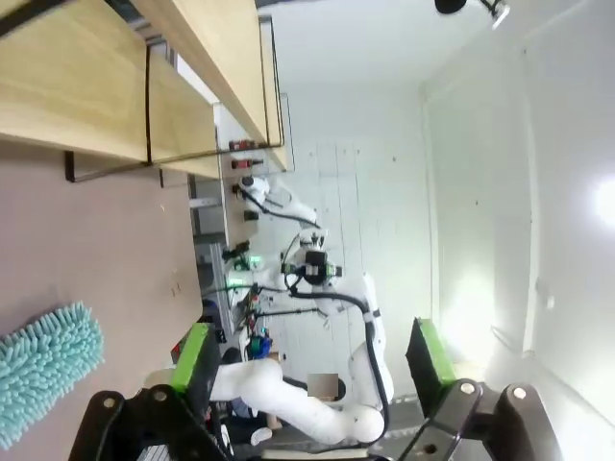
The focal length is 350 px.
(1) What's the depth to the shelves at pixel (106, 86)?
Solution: 0.34m.
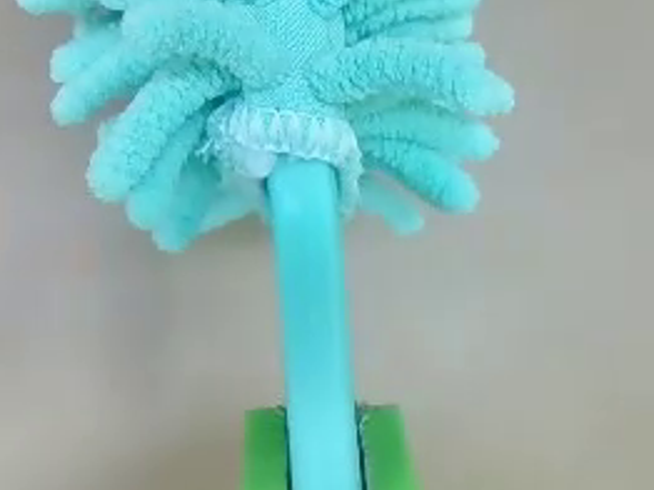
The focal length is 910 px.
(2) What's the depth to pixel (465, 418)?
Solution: 0.26m.
